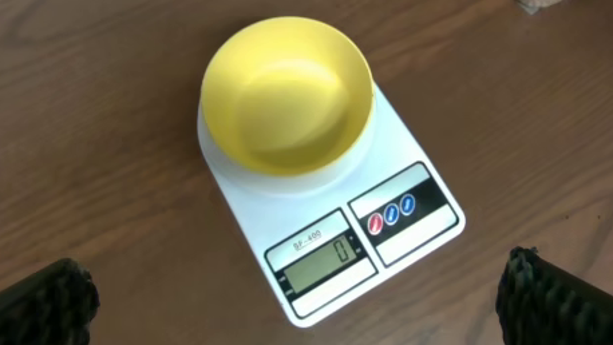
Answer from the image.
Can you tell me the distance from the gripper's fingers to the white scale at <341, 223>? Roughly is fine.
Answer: 9 inches in a straight line.
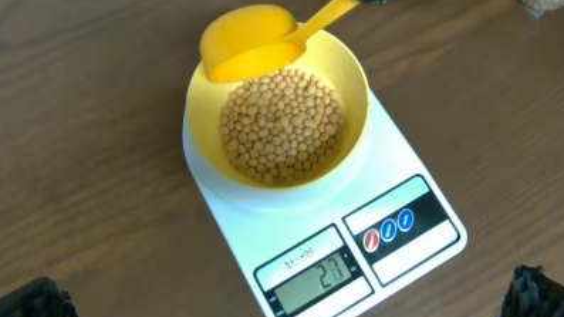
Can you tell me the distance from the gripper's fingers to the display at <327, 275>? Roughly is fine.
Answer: 9 inches in a straight line.
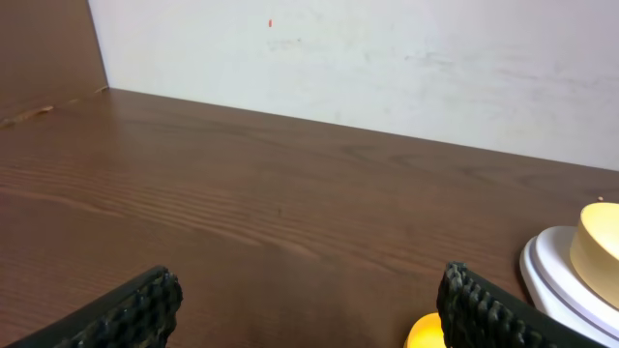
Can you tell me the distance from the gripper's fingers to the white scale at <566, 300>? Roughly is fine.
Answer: 11 inches in a straight line.
